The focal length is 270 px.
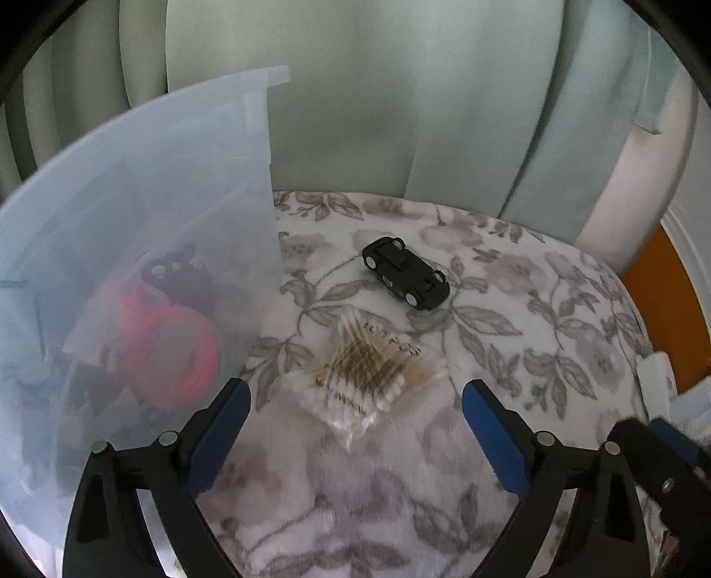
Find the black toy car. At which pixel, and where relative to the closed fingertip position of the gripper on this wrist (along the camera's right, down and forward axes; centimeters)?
[405,272], offset (3.9, -6.0, 7.6)

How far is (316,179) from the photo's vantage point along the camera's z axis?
10.69 inches

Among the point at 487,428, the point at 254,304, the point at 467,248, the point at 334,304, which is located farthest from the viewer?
the point at 467,248

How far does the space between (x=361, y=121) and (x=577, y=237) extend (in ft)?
0.959

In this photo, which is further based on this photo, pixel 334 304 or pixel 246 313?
pixel 334 304

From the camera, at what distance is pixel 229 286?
0.144 meters

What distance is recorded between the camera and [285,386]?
0.559ft

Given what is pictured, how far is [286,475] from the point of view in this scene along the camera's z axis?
0.443ft

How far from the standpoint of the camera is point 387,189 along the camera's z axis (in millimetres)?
263

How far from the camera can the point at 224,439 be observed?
0.260 ft

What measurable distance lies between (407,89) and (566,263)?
26.1 centimetres

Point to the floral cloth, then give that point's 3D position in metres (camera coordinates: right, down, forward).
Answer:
(511, 320), at (0.133, 0.013, 0.203)

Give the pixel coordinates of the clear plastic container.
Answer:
(147, 249)

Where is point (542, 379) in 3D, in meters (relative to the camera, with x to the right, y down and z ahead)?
(0.145, 0.057, 0.169)

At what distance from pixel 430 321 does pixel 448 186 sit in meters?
0.138

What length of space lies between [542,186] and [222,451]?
319mm

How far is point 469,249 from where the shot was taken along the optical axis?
25.8 centimetres

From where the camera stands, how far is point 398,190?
261 millimetres

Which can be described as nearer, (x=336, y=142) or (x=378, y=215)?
(x=336, y=142)

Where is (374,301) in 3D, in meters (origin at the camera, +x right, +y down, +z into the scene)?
(0.016, -0.003, 0.214)
